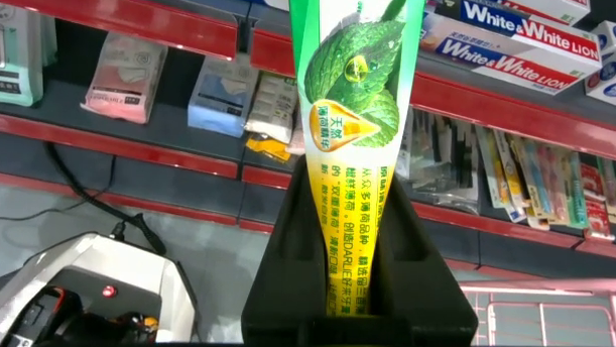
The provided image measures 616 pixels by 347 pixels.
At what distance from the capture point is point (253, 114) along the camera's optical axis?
0.718 metres

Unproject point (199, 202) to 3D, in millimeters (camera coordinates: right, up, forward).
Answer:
(-339, -88, 1038)

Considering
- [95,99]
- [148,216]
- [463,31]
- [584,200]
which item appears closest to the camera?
[463,31]

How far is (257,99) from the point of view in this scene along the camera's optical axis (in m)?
0.739

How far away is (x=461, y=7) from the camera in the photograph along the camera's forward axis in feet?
1.006

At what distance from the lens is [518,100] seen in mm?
367

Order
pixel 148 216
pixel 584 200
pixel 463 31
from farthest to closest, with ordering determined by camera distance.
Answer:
1. pixel 148 216
2. pixel 584 200
3. pixel 463 31

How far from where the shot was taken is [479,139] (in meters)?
0.826

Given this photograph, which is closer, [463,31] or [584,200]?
[463,31]

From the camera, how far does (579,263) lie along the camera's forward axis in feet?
3.866

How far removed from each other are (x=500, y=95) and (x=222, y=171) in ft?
1.822

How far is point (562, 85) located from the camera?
0.360 m

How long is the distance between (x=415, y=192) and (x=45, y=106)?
0.815m

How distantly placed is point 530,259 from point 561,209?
442mm

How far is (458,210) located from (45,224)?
1.234 metres

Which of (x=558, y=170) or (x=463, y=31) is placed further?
(x=558, y=170)

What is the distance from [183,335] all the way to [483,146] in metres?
0.883

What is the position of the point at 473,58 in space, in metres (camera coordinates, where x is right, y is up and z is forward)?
(0.172, 0.121, 0.344)

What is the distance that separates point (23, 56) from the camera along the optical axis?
0.622 m

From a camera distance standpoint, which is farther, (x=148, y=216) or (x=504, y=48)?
(x=148, y=216)

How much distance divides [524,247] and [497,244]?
107mm

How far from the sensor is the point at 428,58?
0.353m

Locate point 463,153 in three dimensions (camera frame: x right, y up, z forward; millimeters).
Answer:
(386, 49, 825)
